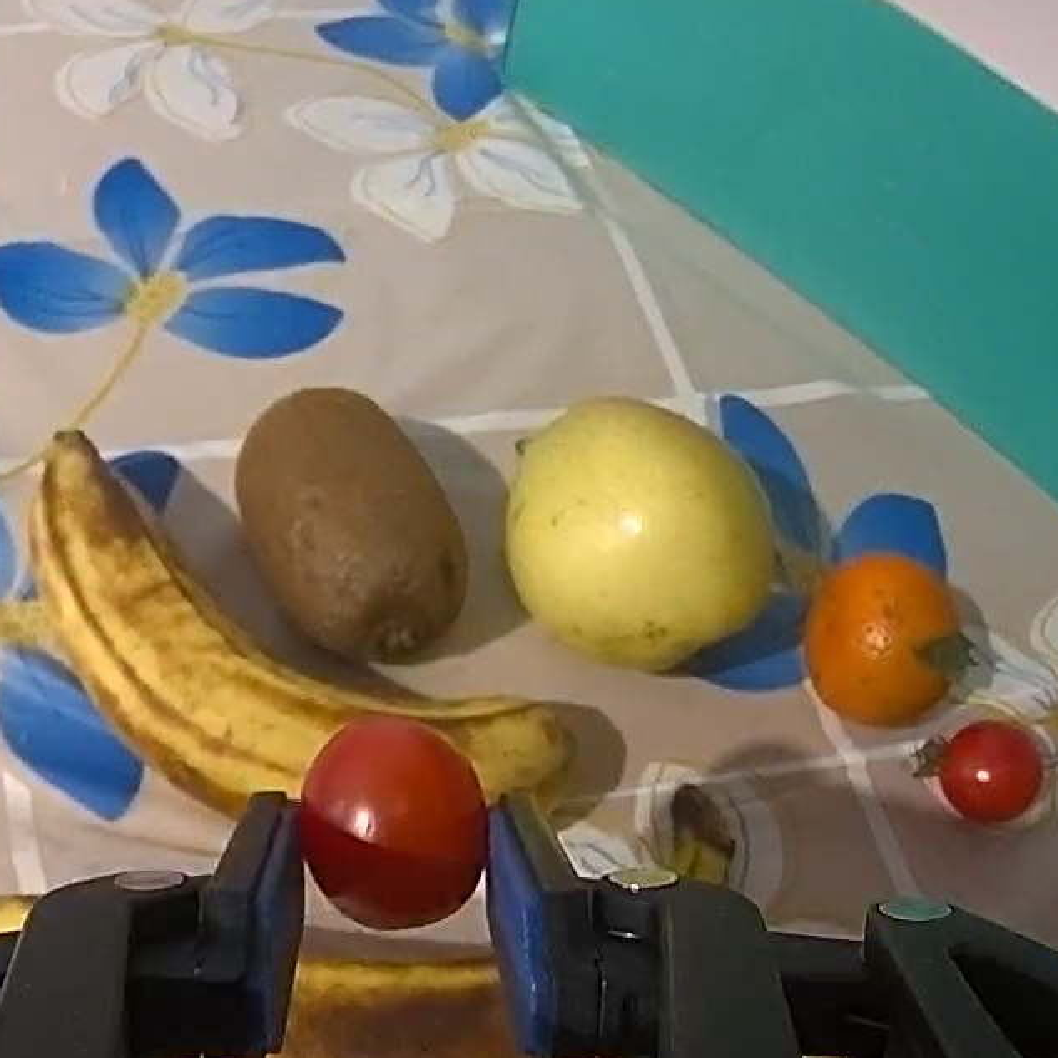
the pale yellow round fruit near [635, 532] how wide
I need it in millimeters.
62 mm

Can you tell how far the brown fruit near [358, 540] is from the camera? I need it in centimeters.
27.3 cm

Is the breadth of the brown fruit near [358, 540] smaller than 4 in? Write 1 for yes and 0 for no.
1

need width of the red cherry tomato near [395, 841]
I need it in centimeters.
2.0 cm

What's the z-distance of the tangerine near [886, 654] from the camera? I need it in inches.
10.8 in

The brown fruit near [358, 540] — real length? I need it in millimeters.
68 mm

